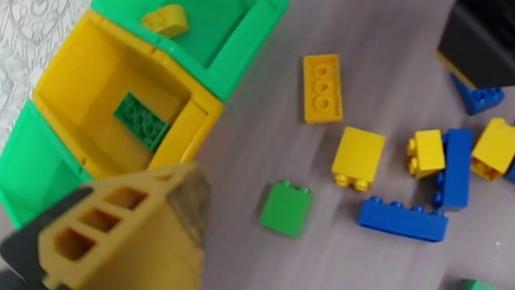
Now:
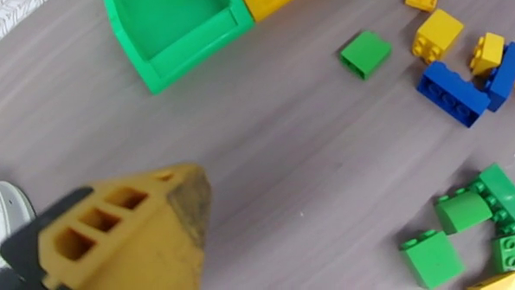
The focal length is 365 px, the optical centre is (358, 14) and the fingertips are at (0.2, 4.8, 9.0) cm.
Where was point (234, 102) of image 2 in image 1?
out of view
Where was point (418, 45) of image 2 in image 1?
[340, 180]
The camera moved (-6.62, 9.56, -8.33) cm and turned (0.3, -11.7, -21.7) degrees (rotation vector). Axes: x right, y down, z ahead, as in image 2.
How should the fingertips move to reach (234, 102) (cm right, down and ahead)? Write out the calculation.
In image 1: out of view, so can't triangulate
Depth by eye ≈ 31.3 cm
Right of the camera ≈ -11.5 cm
Down from the camera ≈ 8.1 cm
From the fingertips = (right, down, depth) - fingertips = (-11.5, 8.1, 31.3) - (0.2, 4.8, 9.0) = (-11.7, 3.3, 22.3) cm
Between the fingers? no
